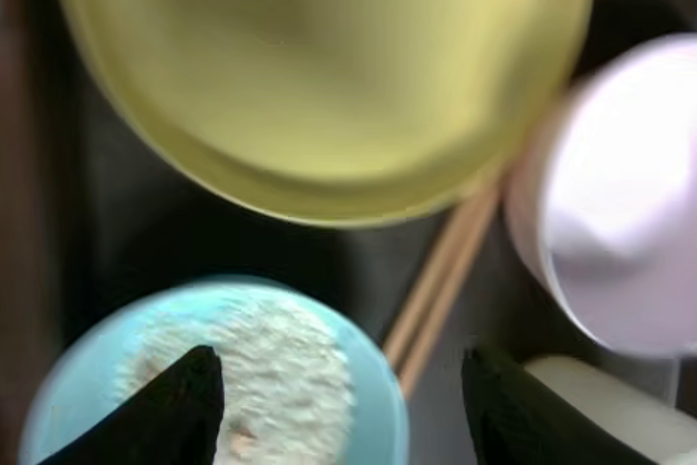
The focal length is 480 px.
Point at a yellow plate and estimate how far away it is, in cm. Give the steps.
Location: (330, 67)
Opposite edges: (98, 79), (561, 79)
Size in the image = 561 - 98 = 463 px
Physical size ≈ 16.8 cm
Distance from the camera = focal length · physical size / size in the image = 480 · 16.8 / 463 = 17.4 cm
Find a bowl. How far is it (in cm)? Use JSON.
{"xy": [74, 400], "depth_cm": 16.4}
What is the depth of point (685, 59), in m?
0.176
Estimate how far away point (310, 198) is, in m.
0.183
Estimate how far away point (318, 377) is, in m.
0.189
